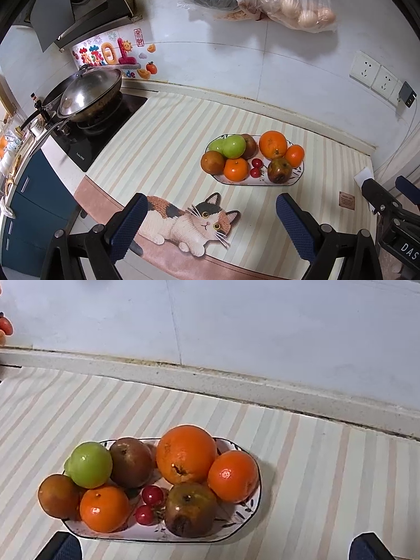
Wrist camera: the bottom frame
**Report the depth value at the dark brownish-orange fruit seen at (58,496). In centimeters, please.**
37.1 cm

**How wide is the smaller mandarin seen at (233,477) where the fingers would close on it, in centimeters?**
6.0 cm

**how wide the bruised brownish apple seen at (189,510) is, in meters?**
0.056 m

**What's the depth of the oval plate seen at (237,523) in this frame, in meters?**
0.392 m

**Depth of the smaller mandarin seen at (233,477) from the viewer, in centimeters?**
38.5 cm

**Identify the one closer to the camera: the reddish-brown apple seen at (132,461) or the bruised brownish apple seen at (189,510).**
the bruised brownish apple

